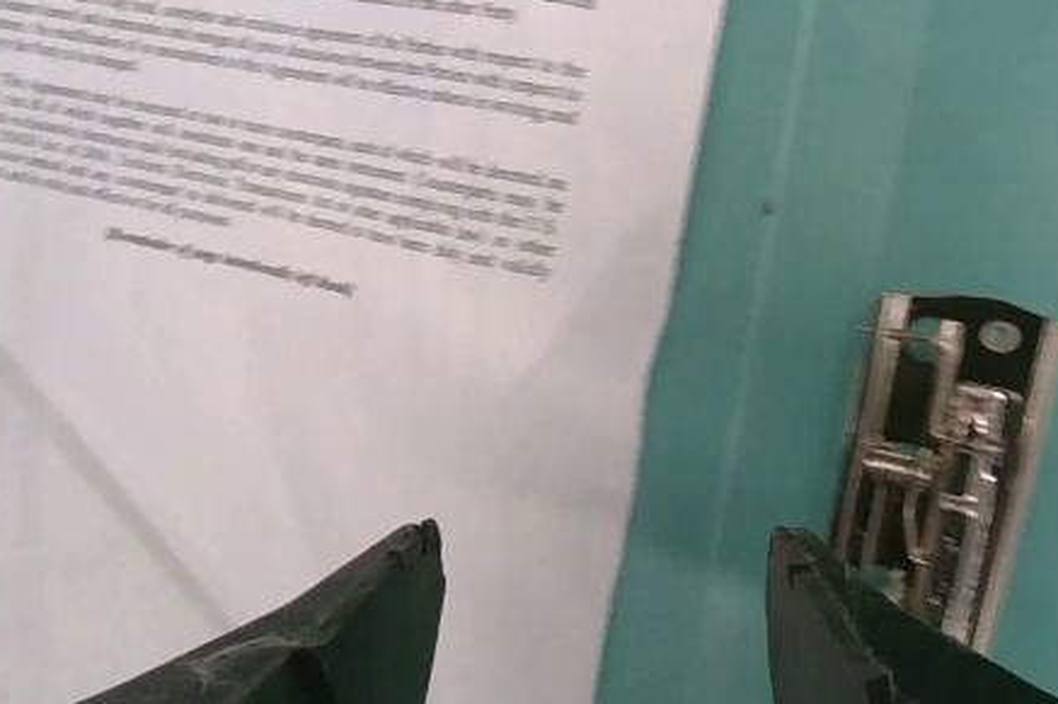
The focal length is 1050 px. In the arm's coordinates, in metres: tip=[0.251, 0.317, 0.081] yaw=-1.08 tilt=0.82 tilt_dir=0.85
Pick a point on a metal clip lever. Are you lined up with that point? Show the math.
Metal clip lever: at (967, 354)
Where the gripper would land if lowered straight down: (721, 479)
Gap right in the image ≈ 0.047 m
Gap up in the image ≈ 0.026 m
Image right, in the arm's axes = (cos(yaw), sin(yaw)) = (cos(-1.08), sin(-1.08)) = (0.471, -0.882)
Image up, in the arm's axes = (-sin(yaw), cos(yaw)) = (0.882, 0.471)
Move = gap right · image right + gap up · image up = 0.047 · (0.471, -0.882) + 0.026 · (0.882, 0.471) = (0.045, -0.029) m
Goal = tip + move = (0.251, 0.317) + (0.045, -0.029) = (0.296, 0.288) m
Distance to move = √(0.045² + (-0.029)²) = 0.054 m
Lined up (within 0.02 m)? 0.054 ≥ 0.02, so no
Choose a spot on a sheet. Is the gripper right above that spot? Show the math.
Sheet: at (296, 76)
Where the gripper would land if lowered straight down: (721, 479)
Gap right in the image ≈ -0.093 m
Gap up in the image ≈ 0.085 m
Image right, in the arm's axes = (cos(yaw), sin(yaw)) = (cos(-1.08), sin(-1.08)) = (0.471, -0.882)
Image up, in the arm's axes = (-sin(yaw), cos(yaw)) = (0.882, 0.471)
Move = gap right · image right + gap up · image up = -0.093 · (0.471, -0.882) + 0.085 · (0.882, 0.471) = (0.031, 0.122) m
Goal = tip + move = (0.251, 0.317) + (0.031, 0.122) = (0.282, 0.439) m
Distance to move = √(0.031² + 0.122²) = 0.126 m
Lined up (within 0.02 m)? 0.126 ≥ 0.02, so no
